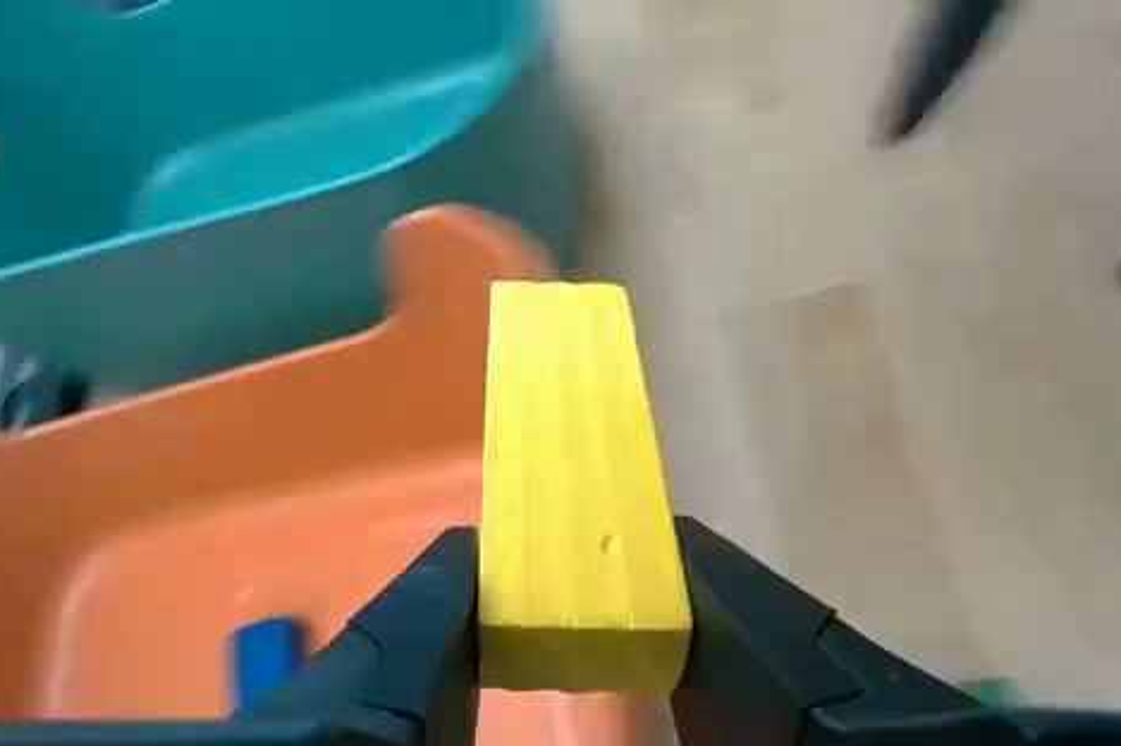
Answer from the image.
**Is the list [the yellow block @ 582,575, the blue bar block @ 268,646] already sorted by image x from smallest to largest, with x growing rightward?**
No

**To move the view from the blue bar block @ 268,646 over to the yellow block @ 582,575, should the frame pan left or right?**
Right

